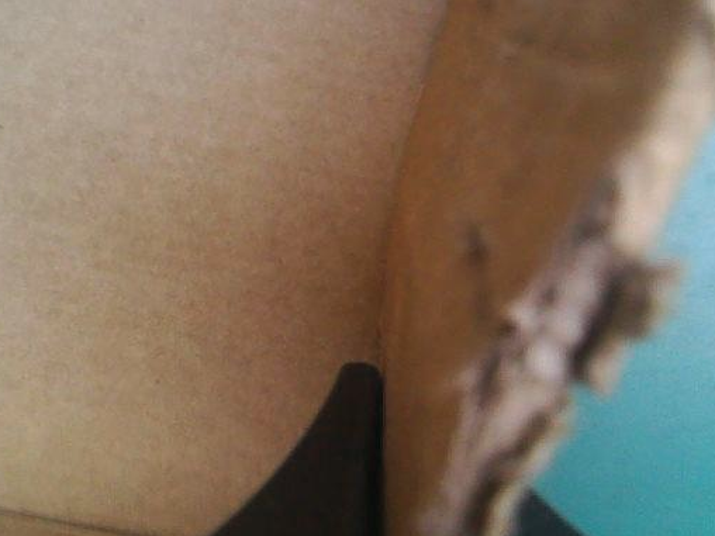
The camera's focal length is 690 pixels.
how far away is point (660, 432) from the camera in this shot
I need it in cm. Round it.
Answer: Estimated at 16cm.
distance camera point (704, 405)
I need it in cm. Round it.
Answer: Point (704, 405) sits about 15cm away.
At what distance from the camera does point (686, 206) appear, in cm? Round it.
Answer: Depth: 14cm.
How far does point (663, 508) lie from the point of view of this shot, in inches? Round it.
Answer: Around 6in.
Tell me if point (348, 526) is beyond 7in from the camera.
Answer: no
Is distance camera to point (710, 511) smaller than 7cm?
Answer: no
